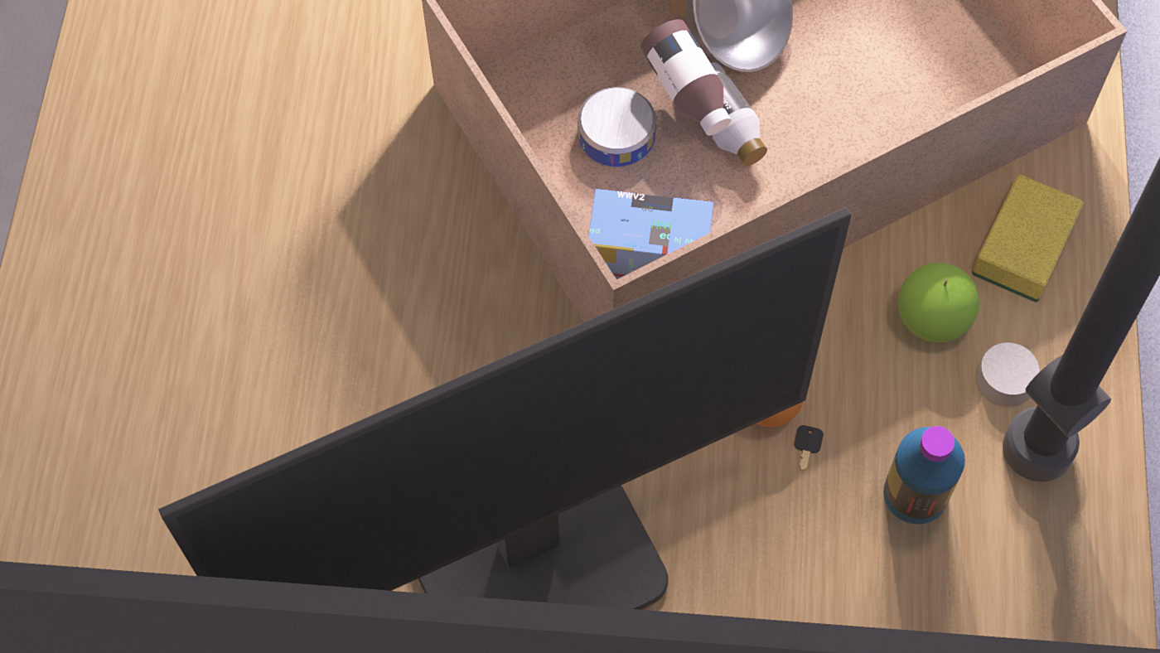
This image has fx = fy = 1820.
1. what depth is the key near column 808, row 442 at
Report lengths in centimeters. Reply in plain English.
In this image, the depth of the key near column 808, row 442 is roughly 182 cm.
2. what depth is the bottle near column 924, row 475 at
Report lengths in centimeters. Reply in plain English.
In this image, the depth of the bottle near column 924, row 475 is roughly 170 cm.
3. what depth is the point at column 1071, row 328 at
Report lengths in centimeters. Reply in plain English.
In this image, the depth of the point at column 1071, row 328 is roughly 188 cm.
